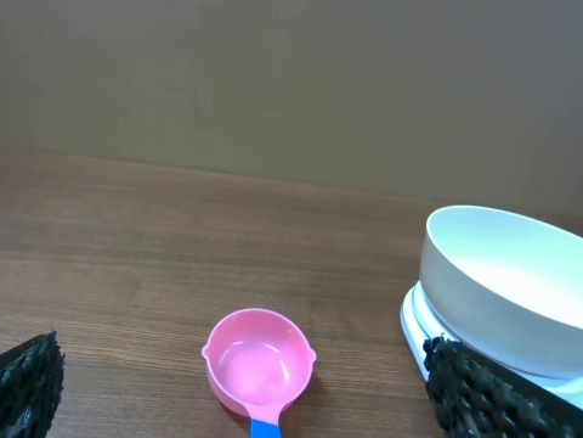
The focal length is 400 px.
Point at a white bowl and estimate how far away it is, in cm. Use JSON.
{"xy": [535, 293], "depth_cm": 36.2}
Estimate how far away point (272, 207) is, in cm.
54.4
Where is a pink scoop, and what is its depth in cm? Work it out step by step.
Position in the image: (259, 354)
Edge pixels: (231, 409), (282, 315)
Apparent size = sqrt((282 - 231)**2 + (409 - 315)**2) = 107 px
Actual size ~ 7.4 cm
Depth = focal length * actual size / apparent size = 400 * 7.4 / 107 = 27.7 cm
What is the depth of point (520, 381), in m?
0.072
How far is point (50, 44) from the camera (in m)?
0.535
